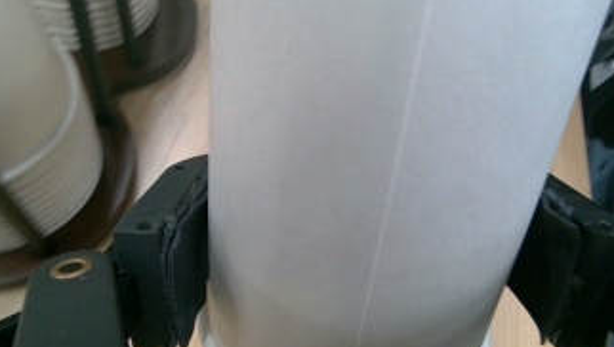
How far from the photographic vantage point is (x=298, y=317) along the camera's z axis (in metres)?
0.068

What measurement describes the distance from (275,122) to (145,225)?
0.031m

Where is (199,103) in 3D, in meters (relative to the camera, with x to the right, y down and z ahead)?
(-0.059, -0.038, 0.226)

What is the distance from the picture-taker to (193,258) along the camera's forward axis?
0.081 meters

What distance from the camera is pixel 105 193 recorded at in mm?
180

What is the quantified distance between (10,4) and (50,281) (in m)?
0.082

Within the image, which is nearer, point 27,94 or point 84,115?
point 27,94

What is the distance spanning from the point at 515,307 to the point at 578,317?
0.168m

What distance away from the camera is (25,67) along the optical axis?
0.376 ft

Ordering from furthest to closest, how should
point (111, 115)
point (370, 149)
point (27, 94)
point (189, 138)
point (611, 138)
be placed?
point (611, 138) > point (189, 138) > point (111, 115) > point (27, 94) > point (370, 149)

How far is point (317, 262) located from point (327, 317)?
1.1 centimetres

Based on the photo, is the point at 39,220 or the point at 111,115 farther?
the point at 111,115

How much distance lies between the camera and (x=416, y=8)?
4.6 cm

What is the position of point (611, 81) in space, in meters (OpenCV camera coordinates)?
(0.243, -0.074, 0.328)

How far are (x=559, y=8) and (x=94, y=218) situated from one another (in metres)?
0.178

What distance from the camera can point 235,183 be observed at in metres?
0.067

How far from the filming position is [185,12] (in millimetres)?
239

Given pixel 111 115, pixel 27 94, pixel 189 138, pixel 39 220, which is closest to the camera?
pixel 27 94

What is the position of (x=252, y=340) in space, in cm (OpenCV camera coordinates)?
(-1.0, 3.1, 7.6)

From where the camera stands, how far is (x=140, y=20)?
8.41 inches

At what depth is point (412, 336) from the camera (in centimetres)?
6.8

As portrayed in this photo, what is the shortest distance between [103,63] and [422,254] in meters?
0.201

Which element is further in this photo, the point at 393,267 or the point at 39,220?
the point at 39,220
